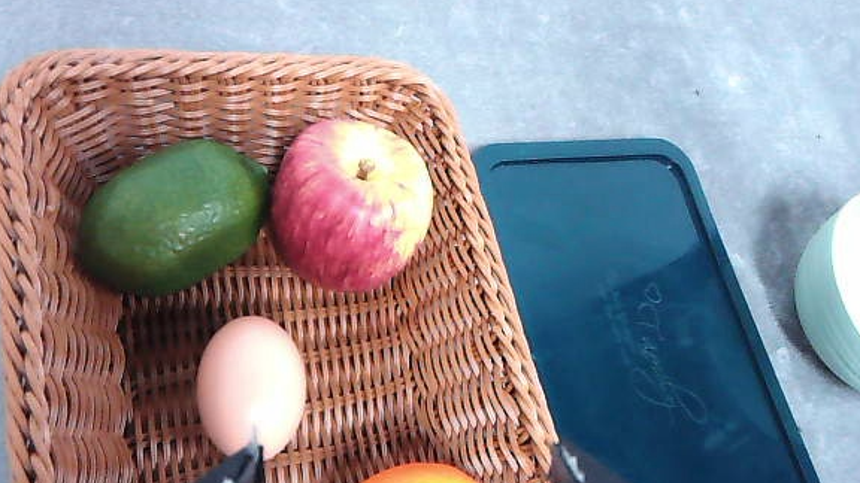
- If the goal is to get the egg near [253, 367] farther from the photo's vertical midline, should I tap its left or right side?
- Right.
- Scanning sideways across the image, starting from which edge, right or left, would the green fruit near [182, 212] turn up later?
- Right.
